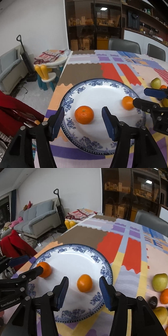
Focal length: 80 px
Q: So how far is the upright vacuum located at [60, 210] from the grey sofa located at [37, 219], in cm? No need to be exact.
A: 56 cm
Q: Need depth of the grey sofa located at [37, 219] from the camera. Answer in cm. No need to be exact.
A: 135 cm
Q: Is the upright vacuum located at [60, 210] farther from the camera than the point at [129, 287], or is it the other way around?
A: the upright vacuum located at [60, 210]
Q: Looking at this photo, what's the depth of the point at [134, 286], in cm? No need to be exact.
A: 15 cm
